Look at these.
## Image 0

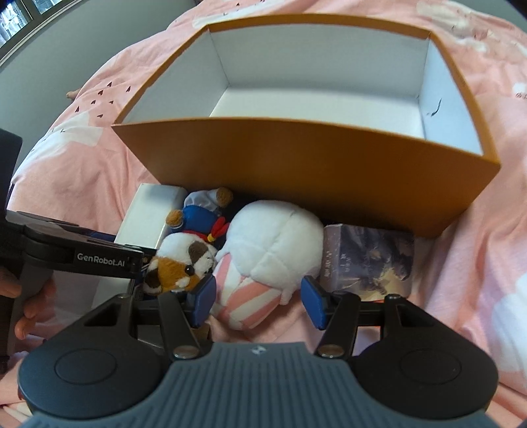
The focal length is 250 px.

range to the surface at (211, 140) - 6.4 in
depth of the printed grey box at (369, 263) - 6.7 in
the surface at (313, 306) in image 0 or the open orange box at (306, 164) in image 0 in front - The surface at (313, 306) in image 0
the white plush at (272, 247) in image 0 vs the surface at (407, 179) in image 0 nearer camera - The surface at (407, 179) in image 0
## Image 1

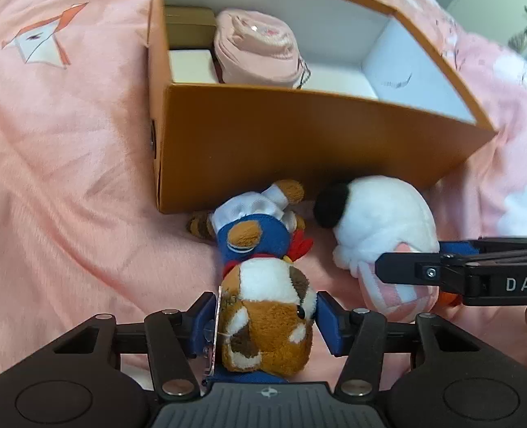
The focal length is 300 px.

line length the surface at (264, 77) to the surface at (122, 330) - 8.2 in
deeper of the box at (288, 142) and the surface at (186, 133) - The box at (288, 142)
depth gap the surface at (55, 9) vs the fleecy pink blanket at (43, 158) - 1.9 in
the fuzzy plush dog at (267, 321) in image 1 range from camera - 4.7 in
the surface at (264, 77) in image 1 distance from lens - 8.9 in
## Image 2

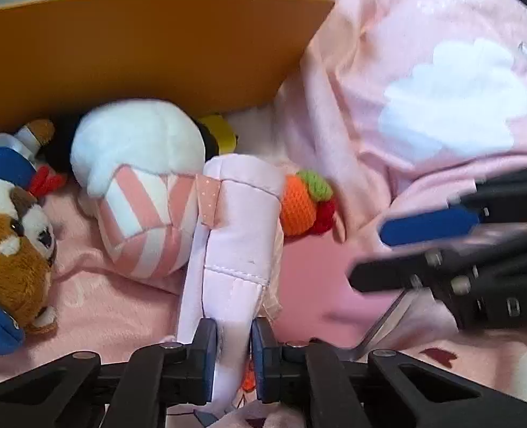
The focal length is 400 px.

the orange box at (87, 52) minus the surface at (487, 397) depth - 4.3 in
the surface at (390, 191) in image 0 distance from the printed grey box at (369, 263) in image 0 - 2.2 in
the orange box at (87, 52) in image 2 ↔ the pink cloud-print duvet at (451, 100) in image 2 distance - 10.3 in
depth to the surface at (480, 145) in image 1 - 8.8 in
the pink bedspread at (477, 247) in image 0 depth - 4.9 in
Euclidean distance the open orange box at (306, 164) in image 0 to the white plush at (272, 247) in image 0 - 2.3 in
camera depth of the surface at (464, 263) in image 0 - 5.1 in
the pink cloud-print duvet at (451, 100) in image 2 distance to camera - 11.2 in
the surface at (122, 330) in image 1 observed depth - 3.3 in
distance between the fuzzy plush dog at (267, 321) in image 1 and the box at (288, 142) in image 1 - 3.6 in
